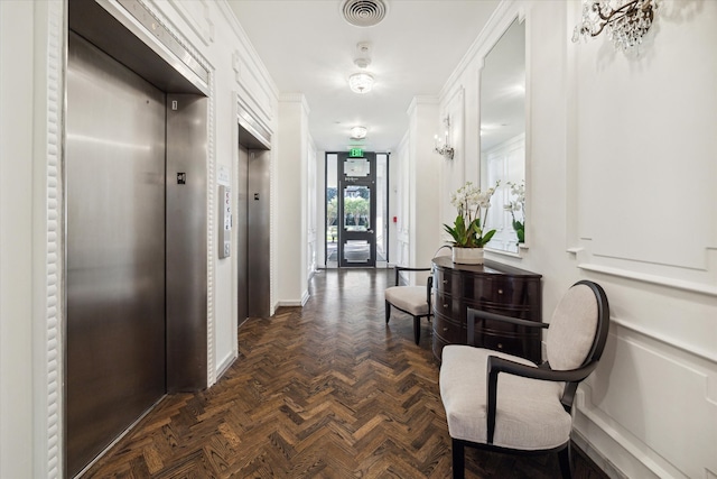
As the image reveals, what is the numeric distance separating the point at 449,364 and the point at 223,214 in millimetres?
2043

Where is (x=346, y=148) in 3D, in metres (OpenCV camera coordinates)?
(-0.31, -2.41, 8.44)

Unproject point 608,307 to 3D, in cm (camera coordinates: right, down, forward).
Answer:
(118, 32, 150)

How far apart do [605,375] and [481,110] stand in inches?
103

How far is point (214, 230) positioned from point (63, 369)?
1.38m

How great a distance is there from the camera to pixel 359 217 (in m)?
8.86

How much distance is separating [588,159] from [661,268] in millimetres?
698

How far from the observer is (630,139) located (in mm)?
1464

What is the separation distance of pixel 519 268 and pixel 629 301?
1.04 m

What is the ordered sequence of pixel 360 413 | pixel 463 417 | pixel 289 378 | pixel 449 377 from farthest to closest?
1. pixel 289 378
2. pixel 360 413
3. pixel 449 377
4. pixel 463 417

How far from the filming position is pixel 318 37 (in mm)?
3230

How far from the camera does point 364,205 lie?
887 cm

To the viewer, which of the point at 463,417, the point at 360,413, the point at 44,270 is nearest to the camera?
the point at 44,270

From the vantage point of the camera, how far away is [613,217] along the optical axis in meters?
1.58

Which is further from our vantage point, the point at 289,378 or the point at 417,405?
the point at 289,378

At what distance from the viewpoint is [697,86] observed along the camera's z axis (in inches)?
46.1

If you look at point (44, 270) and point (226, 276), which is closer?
point (44, 270)

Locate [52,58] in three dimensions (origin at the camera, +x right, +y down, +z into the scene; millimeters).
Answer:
(-1133, -667, 1175)

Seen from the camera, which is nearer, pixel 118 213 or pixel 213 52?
pixel 118 213

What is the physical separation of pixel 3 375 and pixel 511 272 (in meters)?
2.71

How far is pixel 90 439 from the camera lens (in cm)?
168

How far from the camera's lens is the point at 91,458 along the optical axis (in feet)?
5.53

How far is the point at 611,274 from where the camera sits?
159 cm
